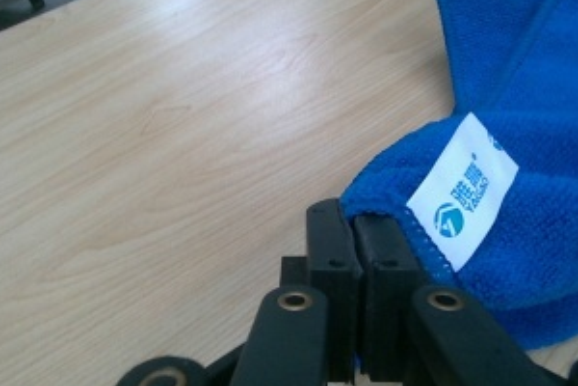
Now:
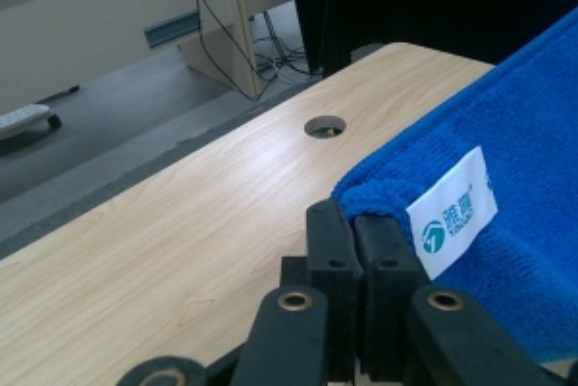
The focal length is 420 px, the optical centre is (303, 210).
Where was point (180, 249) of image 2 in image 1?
[149, 55]
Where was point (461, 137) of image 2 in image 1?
moved
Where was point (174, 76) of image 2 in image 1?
out of view
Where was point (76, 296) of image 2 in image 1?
[10, 104]
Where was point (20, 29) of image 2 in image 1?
out of view
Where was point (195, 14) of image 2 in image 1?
out of view
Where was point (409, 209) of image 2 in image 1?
moved
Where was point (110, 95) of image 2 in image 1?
out of view
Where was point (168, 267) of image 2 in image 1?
[132, 73]
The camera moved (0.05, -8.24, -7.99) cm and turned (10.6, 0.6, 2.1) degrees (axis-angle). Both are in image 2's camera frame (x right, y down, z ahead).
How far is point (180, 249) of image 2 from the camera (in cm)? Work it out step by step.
Same point in image 1: (149, 55)
Lens distortion: small
Without the rotation = (149, 55) rotated by (-10.6, -0.6, -2.1) degrees = (147, 144)
Shift in y = 144 − 249 = -105 px
Pixels from centre = 144 − 210 = -66 px
Depth = (focal length × move down − pixels from centre × move ahead) / shift = (420 × (-8.24) − (-66) × (-7.99)) / (-105) = (-3460.8 − 527.34) / (-105) = -3988.14 / (-105) = 38.0 cm
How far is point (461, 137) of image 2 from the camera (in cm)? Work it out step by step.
Same point in image 1: it moved, so can't triangulate
Estimated depth ≈ 14.2 cm
